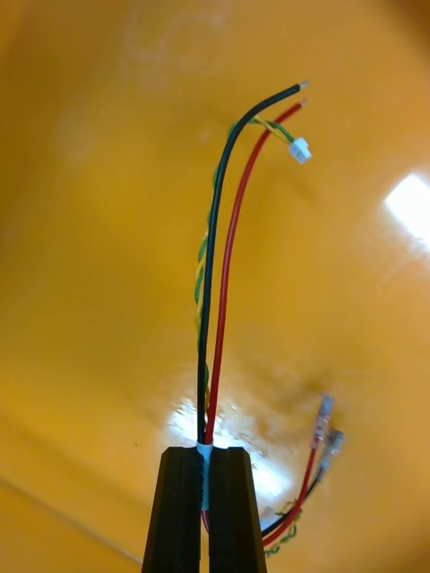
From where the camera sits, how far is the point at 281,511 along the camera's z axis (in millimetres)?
177

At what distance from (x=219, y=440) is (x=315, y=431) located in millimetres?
44

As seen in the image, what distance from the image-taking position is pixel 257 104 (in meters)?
0.113

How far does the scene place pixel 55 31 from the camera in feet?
0.359

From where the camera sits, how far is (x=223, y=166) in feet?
0.391

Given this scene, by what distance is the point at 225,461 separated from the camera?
0.098m

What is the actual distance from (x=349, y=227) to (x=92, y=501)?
18.2 cm

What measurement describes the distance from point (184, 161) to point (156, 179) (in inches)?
0.46

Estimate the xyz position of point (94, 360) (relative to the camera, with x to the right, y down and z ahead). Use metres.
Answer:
(-0.048, 0.032, 0.151)

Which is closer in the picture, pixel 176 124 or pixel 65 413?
pixel 176 124

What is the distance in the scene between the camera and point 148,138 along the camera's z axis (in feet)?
0.390

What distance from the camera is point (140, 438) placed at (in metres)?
0.165

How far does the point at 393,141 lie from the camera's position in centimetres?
11.4

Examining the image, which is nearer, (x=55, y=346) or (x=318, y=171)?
(x=318, y=171)

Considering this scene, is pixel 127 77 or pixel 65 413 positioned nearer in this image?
pixel 127 77

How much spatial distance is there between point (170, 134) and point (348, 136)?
58 millimetres

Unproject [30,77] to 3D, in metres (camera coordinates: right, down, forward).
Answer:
(-0.058, -0.068, 0.114)

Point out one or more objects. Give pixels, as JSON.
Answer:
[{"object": "cables", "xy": [210, 268]}]
